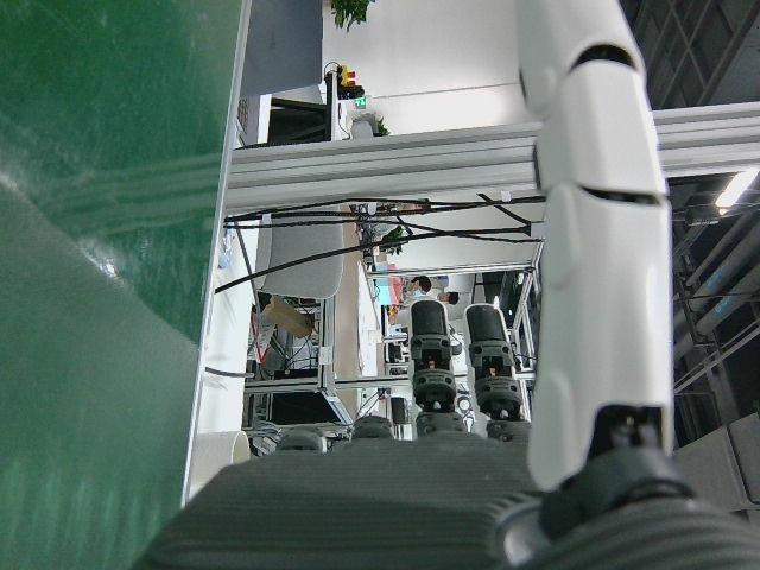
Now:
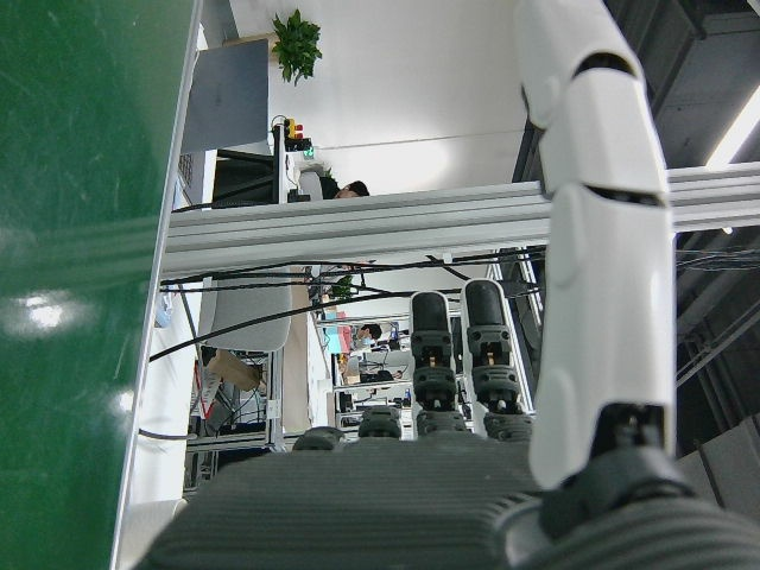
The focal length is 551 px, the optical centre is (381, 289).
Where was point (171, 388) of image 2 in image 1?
[230, 329]
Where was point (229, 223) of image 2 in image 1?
[285, 160]
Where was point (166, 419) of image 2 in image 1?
[226, 357]
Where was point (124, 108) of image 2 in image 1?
[187, 35]
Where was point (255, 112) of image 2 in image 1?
[309, 56]
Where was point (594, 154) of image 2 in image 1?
moved
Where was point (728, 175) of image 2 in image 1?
out of view
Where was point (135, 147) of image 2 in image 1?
[198, 76]
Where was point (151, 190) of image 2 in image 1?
[213, 120]
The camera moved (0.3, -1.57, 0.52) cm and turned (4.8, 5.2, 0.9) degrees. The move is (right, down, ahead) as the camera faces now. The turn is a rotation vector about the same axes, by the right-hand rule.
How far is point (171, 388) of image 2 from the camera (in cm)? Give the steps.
Match in image 1: (230, 329)
Lens distortion: small
Corrected for the turn = (230, 329) rotated by (-4.8, -5.2, -0.9) degrees = (174, 381)
Shift in y = 381 - 388 = -7 px, too small to triangulate
Depth by eye ≈ 107.8 cm
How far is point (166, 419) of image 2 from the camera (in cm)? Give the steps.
Match in image 1: (226, 357)
Lens distortion: small
Corrected for the turn = (226, 357) rotated by (-4.8, -5.2, -0.9) degrees = (169, 410)
Shift in y = 410 - 419 = -9 px, too small to triangulate
Depth by eye ≈ 104.1 cm
